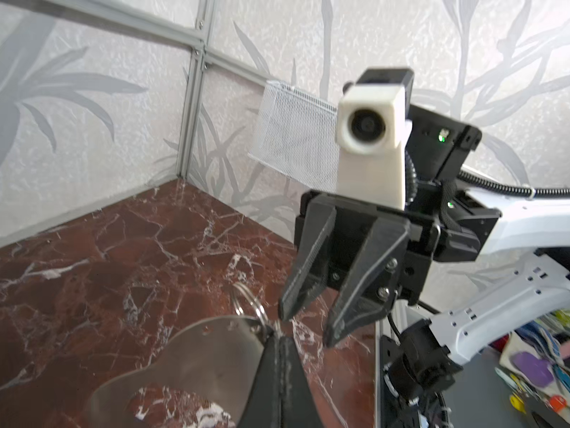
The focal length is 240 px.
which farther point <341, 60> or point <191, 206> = point <191, 206>
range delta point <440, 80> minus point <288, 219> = -24.9 cm
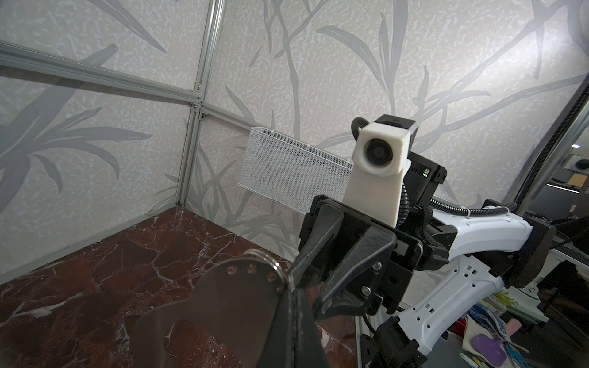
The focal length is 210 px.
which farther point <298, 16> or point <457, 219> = point <298, 16>
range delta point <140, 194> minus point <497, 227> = 34.5 cm
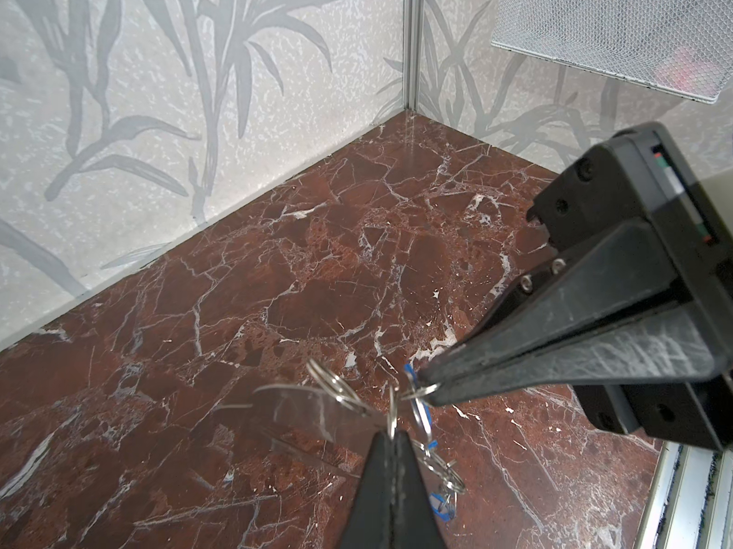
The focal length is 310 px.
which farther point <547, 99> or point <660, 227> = point <547, 99>
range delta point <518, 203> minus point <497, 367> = 48.3 cm
